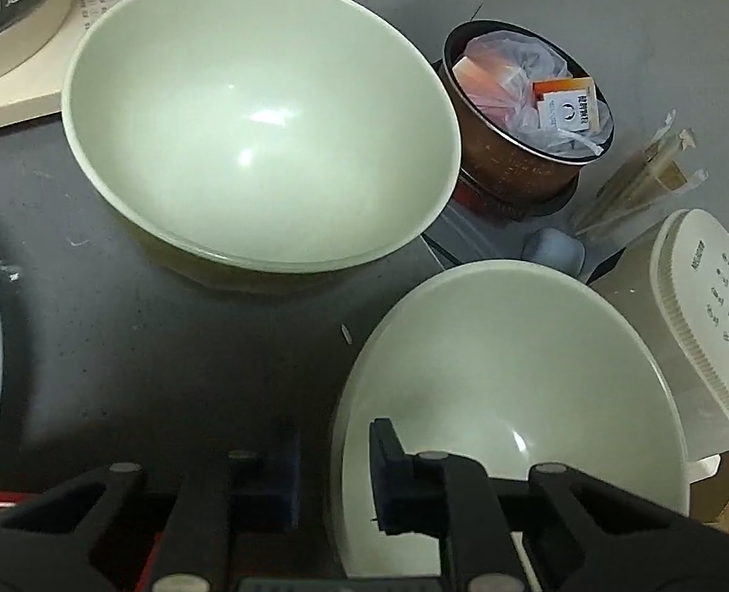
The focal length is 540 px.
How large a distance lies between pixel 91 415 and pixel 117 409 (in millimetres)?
11

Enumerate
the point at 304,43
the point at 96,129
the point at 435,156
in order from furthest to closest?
the point at 304,43, the point at 435,156, the point at 96,129

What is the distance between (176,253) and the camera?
5.95 inches

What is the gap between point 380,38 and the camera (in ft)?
0.715

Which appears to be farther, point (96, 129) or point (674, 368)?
point (674, 368)

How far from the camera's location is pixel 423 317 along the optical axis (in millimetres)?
181

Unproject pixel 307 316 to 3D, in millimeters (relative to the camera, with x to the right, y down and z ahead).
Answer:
(-25, 9, 232)

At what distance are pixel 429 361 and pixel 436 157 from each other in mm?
78

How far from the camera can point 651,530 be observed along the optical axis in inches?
2.65

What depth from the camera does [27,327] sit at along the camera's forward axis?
0.602 feet

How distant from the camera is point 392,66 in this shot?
219 mm

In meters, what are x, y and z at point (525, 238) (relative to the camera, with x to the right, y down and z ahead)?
(0.197, -0.071, 0.637)

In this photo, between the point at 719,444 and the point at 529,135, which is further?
the point at 529,135

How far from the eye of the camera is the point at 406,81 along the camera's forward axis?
0.712 feet

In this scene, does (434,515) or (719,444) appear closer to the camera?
(434,515)

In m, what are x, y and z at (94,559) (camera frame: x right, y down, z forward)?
(-0.038, 0.037, 0.062)

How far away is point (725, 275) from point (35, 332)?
494 mm

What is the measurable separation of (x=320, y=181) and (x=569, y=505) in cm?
19.1

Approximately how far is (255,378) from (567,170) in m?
0.476

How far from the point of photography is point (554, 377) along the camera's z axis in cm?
21.1

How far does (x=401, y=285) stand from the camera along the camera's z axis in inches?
10.04

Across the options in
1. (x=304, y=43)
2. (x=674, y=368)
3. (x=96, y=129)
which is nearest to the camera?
(x=96, y=129)

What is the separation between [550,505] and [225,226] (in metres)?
0.185
